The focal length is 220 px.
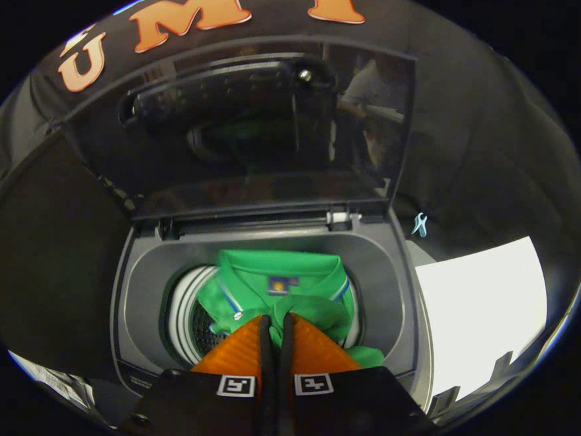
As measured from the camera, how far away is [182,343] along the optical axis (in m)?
0.22

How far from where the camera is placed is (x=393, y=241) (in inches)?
9.27

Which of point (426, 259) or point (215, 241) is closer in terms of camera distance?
point (215, 241)

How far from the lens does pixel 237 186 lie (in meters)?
0.23

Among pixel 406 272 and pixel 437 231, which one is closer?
pixel 406 272

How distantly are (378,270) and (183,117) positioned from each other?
0.28 meters

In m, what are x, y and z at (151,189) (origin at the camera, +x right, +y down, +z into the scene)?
(-0.167, -0.043, 0.222)

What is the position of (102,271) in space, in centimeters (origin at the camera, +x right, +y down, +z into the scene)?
(-27.3, 8.4, 21.8)

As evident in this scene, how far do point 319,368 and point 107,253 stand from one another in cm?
32.7

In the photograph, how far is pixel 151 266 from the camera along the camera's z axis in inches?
9.69

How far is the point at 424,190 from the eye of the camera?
2.824 ft

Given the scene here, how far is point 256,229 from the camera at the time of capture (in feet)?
0.86

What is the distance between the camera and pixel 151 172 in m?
0.20

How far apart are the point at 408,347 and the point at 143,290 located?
0.33 m

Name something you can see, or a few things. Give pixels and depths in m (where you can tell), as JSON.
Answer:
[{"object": "small pale blue clip", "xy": [420, 224], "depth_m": 0.997}, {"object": "grey top-loading washing machine", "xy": [138, 290], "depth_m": 0.220}, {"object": "dark glass lid", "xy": [244, 131]}, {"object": "green polo shirt", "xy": [277, 288]}]

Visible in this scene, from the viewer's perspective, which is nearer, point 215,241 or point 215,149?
point 215,149

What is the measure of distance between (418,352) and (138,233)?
0.40 m

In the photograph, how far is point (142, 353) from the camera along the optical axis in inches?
6.25
